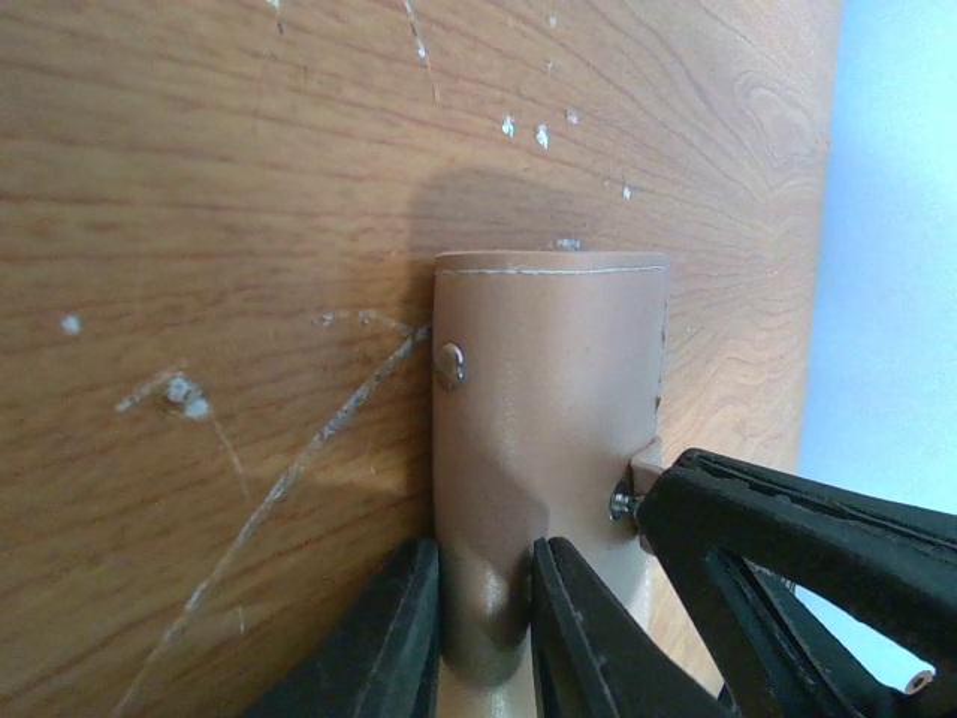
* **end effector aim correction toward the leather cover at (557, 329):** right 1.1 cm, then up 3.9 cm
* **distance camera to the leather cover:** 8.9 cm
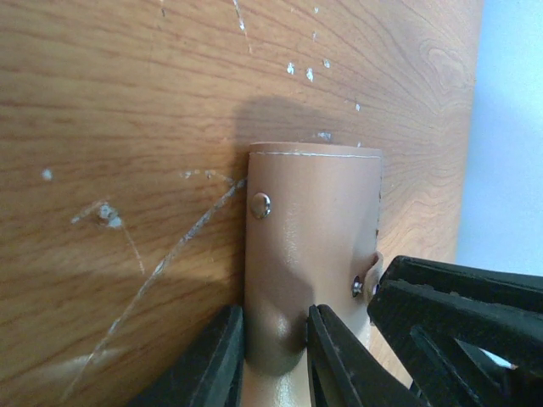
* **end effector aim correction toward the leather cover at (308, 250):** right 0.9 cm, then up 2.2 cm
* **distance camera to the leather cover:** 9.1 cm
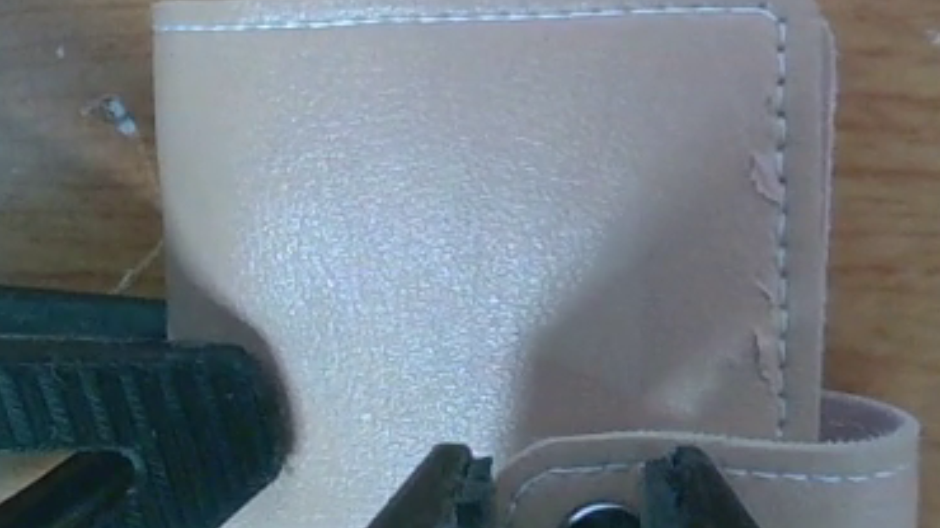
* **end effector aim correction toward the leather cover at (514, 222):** left 0.6 cm, then up 2.1 cm
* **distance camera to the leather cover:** 9.8 cm
